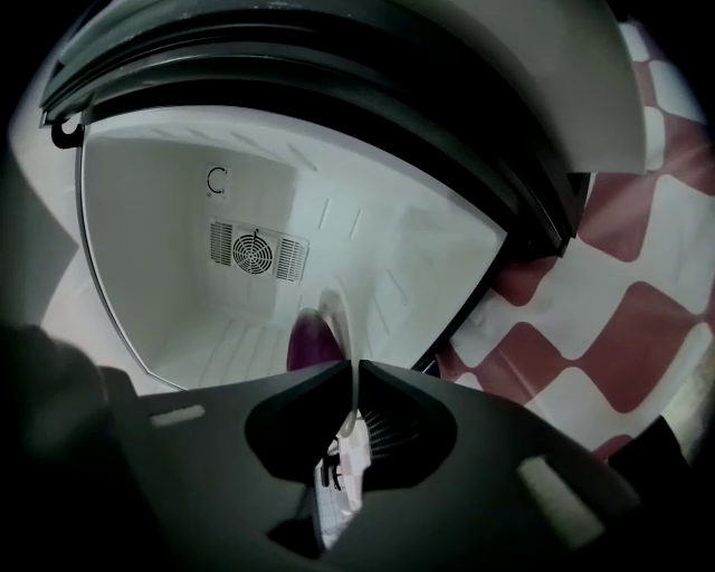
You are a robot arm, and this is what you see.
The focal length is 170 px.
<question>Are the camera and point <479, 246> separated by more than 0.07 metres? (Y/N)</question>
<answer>Y</answer>
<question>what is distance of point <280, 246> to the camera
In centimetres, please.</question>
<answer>Its depth is about 30.7 centimetres.</answer>
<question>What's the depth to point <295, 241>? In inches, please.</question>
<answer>I'd say 12.1 inches.</answer>
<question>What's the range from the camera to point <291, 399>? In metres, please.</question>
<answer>Approximately 0.061 metres.</answer>
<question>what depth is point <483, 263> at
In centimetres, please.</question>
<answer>About 13.8 centimetres from the camera.</answer>
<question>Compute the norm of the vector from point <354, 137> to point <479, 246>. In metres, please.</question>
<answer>Best guess: 0.139 metres.</answer>
